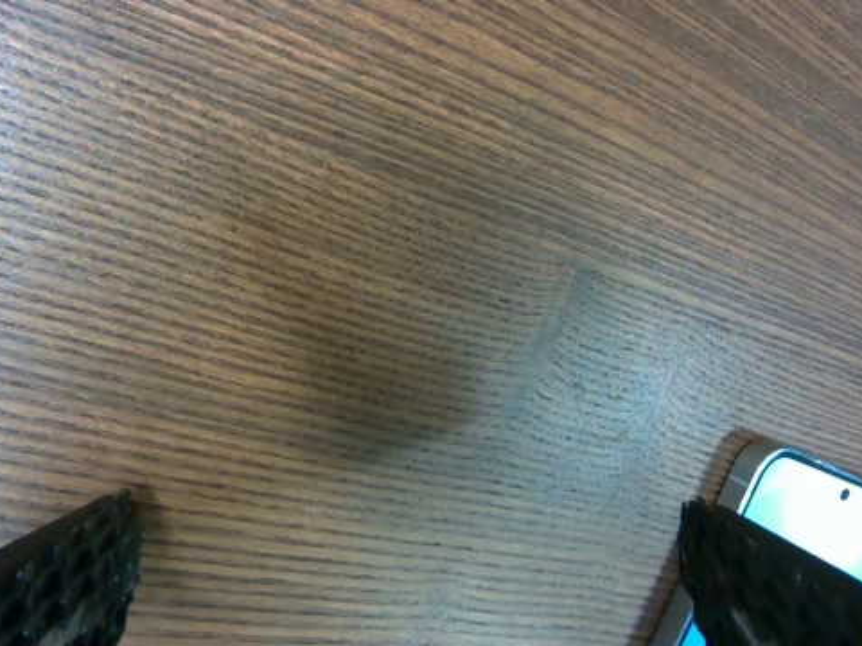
(1) Should you shift left or right to be lined up with the phone?
Solution: Right
(2) What is the forward (approach-axis) distance from the jaw tips to the phone in centimetres?
Solution: ~4.8 cm
